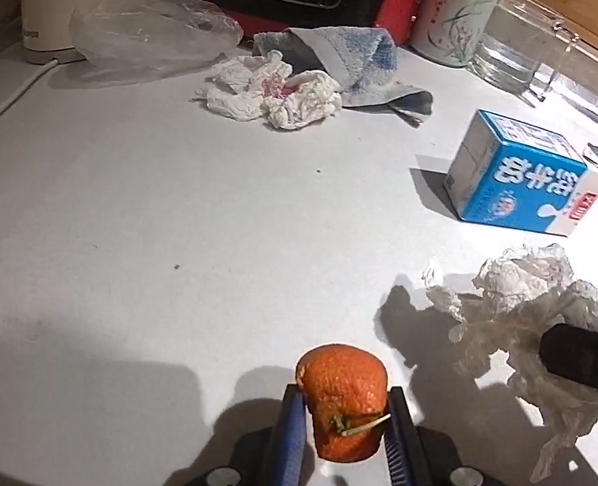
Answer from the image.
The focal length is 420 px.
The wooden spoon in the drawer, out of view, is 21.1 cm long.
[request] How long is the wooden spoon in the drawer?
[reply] 21.1 cm
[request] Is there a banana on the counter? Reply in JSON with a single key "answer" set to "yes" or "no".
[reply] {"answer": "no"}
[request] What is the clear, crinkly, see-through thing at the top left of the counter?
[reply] A plastic bag
[request] What's the length of the vector from the point at 574,349 to the blue towel at 349,59, in centimeters?
[reply] 28.6
[request] distance the white counter at 112,268 and the wad at 512,295
Use centimeters.
[reply] 18.3
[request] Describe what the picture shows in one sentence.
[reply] A gripper holds a small orange citrus fruit over a white counter, with crumpled tissues, a blue and white carton, a cloth, a clear plastic bag and a glass container around it.
